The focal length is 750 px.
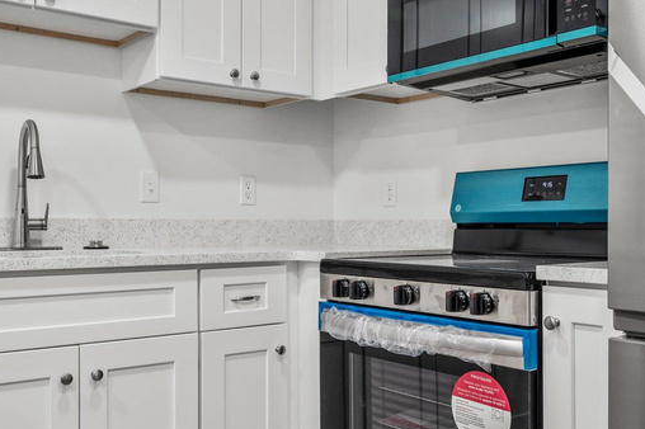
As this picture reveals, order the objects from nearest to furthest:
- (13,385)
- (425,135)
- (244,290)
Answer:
1. (13,385)
2. (244,290)
3. (425,135)

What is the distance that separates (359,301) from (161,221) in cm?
99

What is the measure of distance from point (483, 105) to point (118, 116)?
129 centimetres

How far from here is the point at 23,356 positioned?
195 centimetres

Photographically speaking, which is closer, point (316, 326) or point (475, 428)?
point (475, 428)

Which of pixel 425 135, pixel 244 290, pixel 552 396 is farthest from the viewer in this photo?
pixel 425 135

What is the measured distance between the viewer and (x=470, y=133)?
266 centimetres

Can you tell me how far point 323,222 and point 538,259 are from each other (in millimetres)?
1311

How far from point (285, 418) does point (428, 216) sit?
921mm

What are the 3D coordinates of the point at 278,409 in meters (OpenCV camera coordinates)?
(-0.14, 0.63, 2.42)

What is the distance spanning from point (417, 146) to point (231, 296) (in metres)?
0.98

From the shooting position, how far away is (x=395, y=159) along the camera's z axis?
9.71ft

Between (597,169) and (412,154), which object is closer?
(597,169)

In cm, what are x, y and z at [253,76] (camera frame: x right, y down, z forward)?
(-25, -49, 270)

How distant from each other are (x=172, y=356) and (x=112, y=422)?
245mm

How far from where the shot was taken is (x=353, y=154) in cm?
318

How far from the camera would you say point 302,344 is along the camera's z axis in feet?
7.94

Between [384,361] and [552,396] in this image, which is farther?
[384,361]

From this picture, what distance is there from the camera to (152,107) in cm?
279

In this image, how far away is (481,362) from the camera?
173 cm

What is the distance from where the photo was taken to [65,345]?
2.01 metres

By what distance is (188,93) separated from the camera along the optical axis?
2872 mm

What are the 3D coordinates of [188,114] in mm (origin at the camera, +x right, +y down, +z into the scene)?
(-510, -378, 2881)
